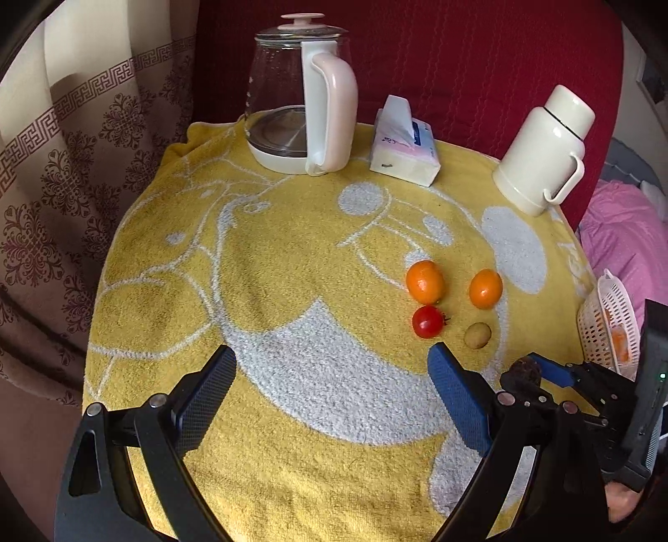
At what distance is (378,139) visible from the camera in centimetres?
29.6

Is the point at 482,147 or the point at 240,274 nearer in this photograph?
the point at 240,274

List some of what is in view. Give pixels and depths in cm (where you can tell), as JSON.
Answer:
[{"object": "tissue pack", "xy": [405, 144], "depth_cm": 29.2}, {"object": "cream flask", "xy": [542, 154]}, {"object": "pink handle", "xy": [342, 114], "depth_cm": 19.9}]

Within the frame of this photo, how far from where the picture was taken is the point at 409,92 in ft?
2.051

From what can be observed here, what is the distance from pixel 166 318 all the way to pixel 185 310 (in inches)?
0.86

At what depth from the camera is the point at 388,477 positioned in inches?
6.04

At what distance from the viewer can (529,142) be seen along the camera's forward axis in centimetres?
28.0

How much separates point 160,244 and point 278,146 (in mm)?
182

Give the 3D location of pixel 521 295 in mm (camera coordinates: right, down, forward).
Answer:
(239, 26, 258)

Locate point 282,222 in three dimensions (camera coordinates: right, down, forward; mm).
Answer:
(-51, -55, 263)

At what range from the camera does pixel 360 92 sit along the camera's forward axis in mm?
646

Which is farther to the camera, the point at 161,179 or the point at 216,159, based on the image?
the point at 216,159

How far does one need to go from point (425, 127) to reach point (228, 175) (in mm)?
302

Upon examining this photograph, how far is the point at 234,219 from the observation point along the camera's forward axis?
25.2 cm

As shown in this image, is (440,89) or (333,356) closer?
(333,356)

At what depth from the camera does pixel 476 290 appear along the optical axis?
0.229 m

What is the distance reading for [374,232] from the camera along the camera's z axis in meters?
0.269

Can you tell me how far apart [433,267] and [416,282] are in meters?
0.022
